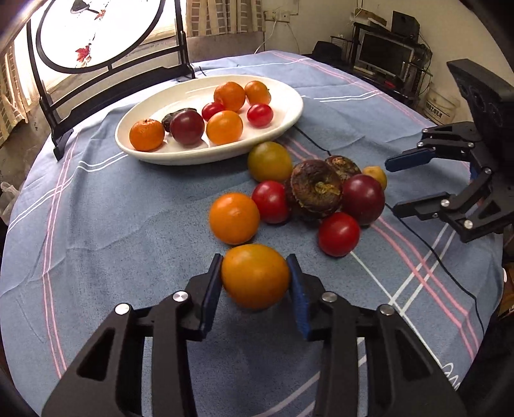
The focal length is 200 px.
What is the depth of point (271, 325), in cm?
10.4
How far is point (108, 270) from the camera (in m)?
0.120
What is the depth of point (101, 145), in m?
0.235
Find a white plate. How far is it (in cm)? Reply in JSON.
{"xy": [195, 93], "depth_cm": 29.5}
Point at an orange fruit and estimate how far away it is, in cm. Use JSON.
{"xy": [254, 271], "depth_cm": 9.4}
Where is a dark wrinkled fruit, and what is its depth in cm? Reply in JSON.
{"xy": [313, 186], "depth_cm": 12.1}
